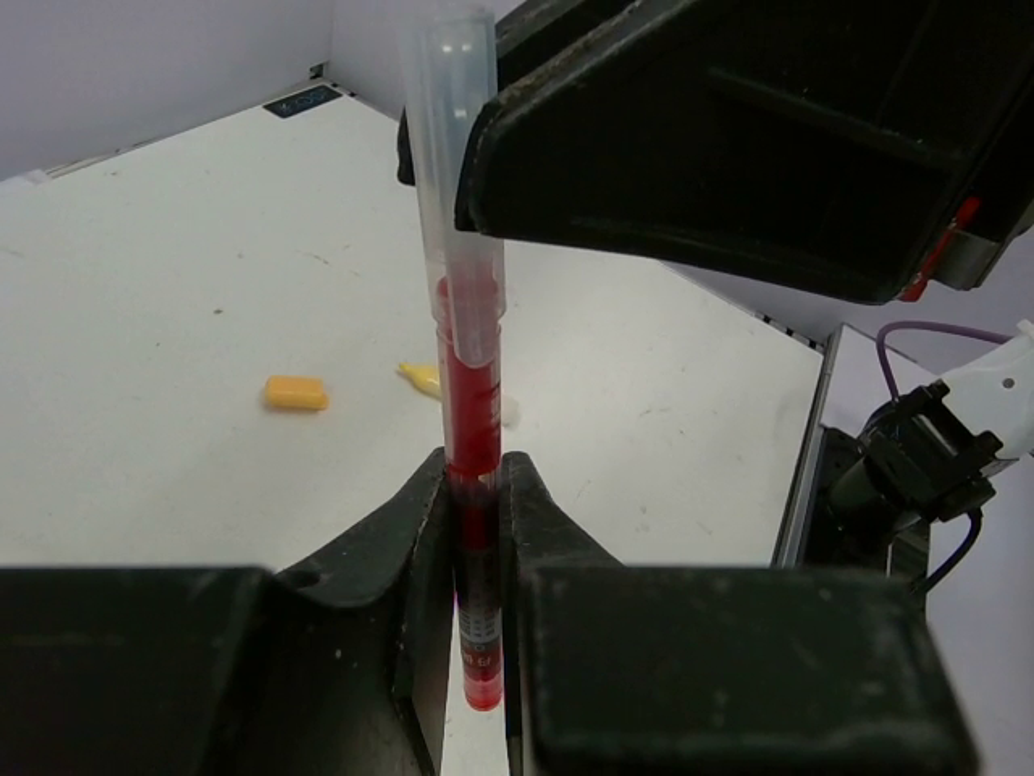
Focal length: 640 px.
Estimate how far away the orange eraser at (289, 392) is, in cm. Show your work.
Real size ~ 4.2 cm
Edges: (265, 391), (325, 394)
Apparent size = sqrt((325 - 265)**2 + (394 - 391)**2) = 60 px
Distance from the camera = focal length * real size / apparent size = 640 * 4.2 / 60 = 44.8 cm
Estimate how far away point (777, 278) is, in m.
0.100
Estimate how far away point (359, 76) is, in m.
0.840
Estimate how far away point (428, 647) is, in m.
0.094
